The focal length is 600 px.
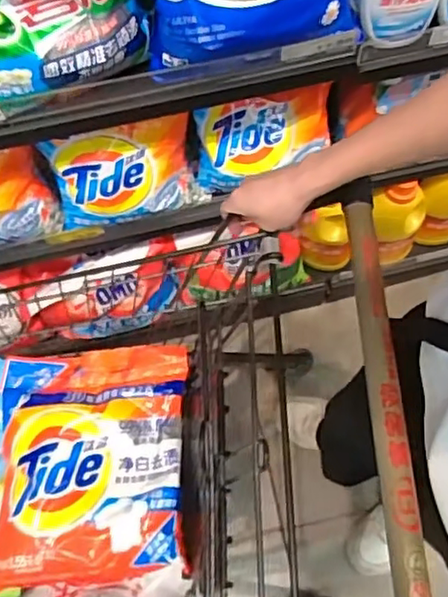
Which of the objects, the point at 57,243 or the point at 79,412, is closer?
the point at 79,412

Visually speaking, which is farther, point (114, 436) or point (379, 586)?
point (379, 586)

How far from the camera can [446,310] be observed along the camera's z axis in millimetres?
539

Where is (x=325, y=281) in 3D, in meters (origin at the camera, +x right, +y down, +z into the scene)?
(0.228, -0.045, 1.342)

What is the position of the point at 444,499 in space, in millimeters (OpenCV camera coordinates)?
(183, 161, 524)

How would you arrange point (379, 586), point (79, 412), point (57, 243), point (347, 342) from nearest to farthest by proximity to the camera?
point (79, 412), point (57, 243), point (379, 586), point (347, 342)

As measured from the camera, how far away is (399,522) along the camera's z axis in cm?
47.8

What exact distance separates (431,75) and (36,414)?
720 millimetres

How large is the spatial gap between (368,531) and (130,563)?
63.4 centimetres

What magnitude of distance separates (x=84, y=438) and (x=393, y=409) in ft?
1.573

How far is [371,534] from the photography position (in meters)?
1.273

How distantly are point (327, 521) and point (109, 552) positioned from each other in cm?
62.9

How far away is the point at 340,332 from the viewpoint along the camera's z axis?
4.690 feet

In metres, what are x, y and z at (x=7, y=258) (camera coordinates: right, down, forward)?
(-0.371, -0.075, 1.040)

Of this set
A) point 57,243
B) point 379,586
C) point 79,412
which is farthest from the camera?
point 379,586

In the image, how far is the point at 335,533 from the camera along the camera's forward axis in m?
1.296

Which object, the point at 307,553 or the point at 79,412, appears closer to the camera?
the point at 79,412

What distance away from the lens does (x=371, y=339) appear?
1.721 feet

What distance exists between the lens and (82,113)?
706 millimetres

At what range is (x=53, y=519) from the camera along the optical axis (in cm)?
80.1

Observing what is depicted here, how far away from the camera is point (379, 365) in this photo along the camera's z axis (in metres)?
0.518

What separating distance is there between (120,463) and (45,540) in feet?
0.398
